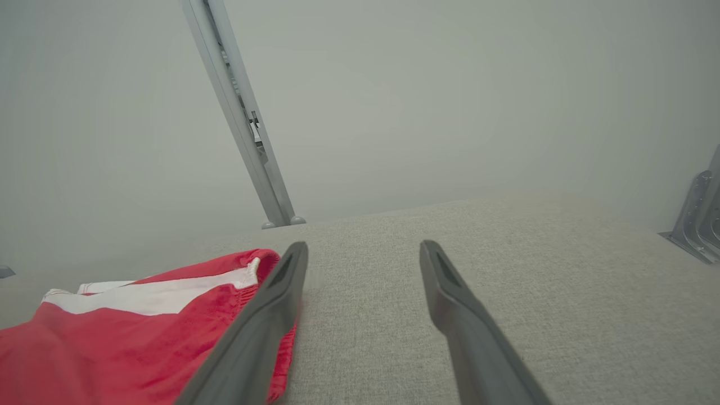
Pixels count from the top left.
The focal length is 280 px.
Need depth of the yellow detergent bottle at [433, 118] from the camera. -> There isn't a yellow detergent bottle in this view.
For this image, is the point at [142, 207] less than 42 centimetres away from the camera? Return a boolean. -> False
